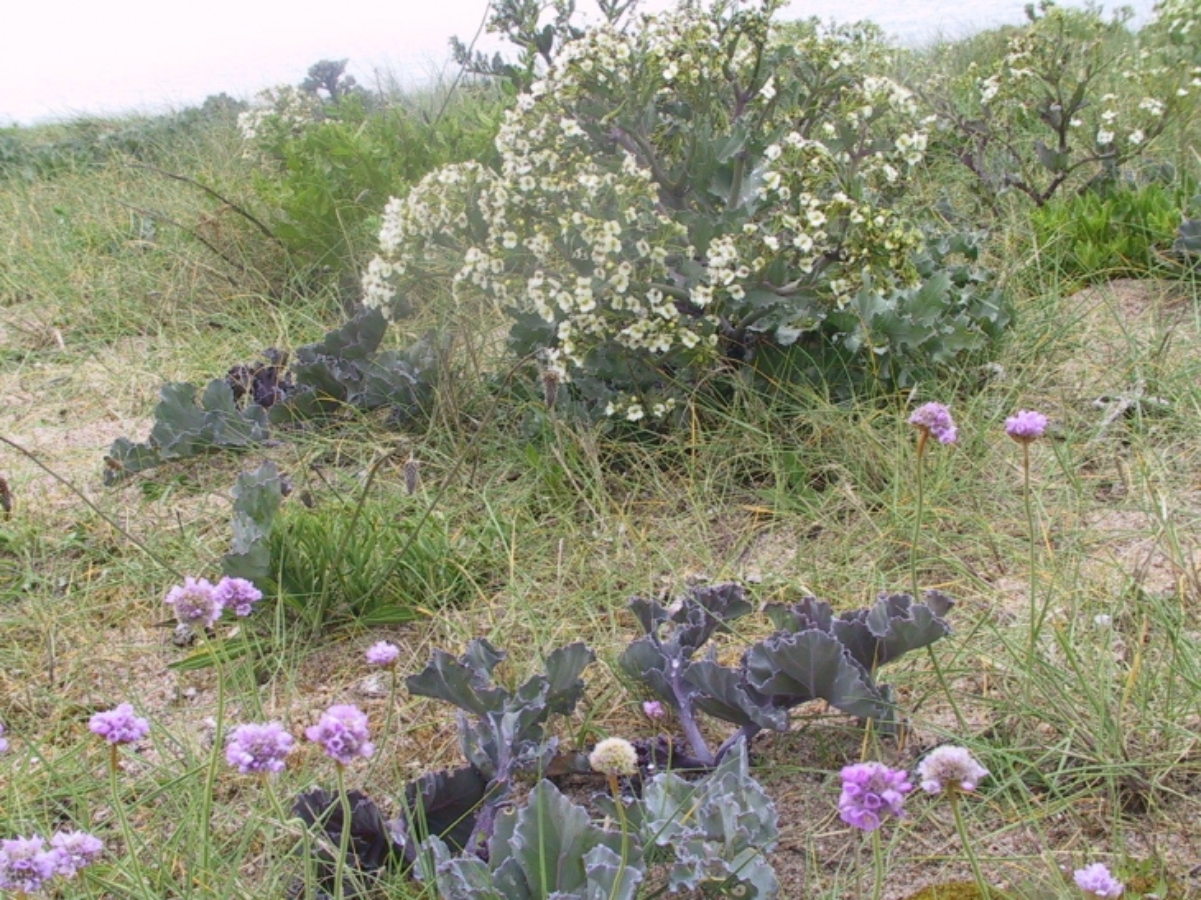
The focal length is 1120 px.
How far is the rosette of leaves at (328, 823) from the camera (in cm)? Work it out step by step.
Endpoints: (298, 795), (332, 891)
Real size ≈ 15.4 cm
Size in pixels = sqrt((332 - 298)^2 + (891 - 795)^2) = 102 px
Depth = focal length * real size / size in pixels = 1120 * 15.4 / 102 = 169.1 cm
